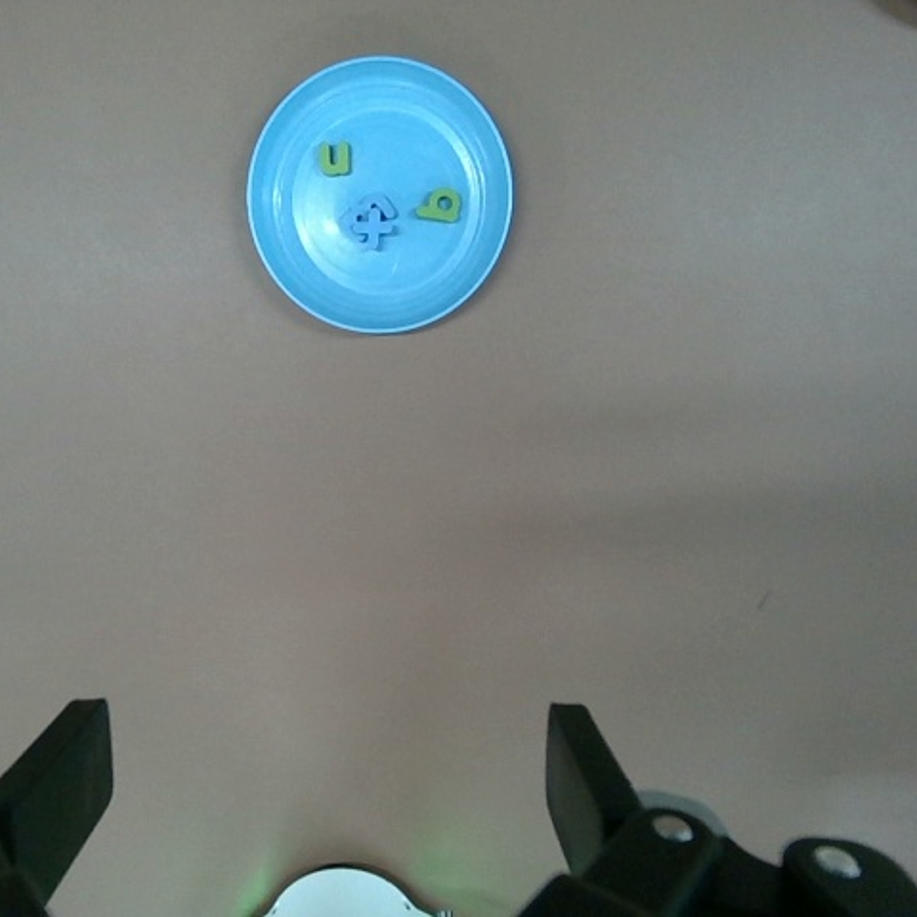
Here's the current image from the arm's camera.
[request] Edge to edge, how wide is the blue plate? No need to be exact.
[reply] about 20 cm
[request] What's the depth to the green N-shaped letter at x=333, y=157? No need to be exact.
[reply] about 56 cm
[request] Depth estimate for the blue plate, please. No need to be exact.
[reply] about 57 cm
